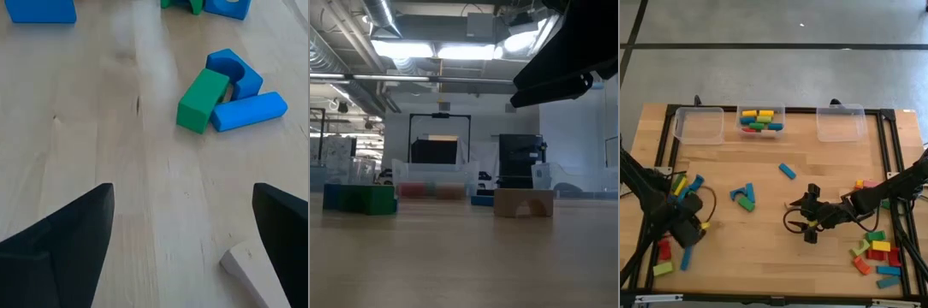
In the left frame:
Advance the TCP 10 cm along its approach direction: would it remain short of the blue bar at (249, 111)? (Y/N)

Y

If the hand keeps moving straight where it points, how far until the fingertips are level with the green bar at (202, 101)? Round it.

Estimated 17 cm.

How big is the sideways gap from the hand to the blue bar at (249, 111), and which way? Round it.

Should be 8 cm to the right.

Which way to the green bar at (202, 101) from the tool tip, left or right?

I'm going with right.

